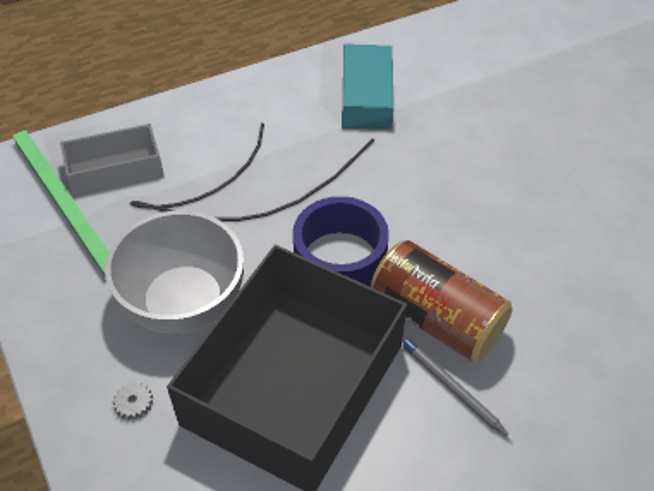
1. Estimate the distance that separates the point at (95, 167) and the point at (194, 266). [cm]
17.9
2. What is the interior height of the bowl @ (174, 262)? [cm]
5.5
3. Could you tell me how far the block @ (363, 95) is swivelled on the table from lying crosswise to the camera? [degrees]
88
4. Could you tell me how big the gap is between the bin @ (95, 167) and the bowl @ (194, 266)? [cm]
10.1
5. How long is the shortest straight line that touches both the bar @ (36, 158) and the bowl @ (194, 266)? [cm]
1.9
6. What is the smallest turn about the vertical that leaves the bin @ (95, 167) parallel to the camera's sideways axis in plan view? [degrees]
18
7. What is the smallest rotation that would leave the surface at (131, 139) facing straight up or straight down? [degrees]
89
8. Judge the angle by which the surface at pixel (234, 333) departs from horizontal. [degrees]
89
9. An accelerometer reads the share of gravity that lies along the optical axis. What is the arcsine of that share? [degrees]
52
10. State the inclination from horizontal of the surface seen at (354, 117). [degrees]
90
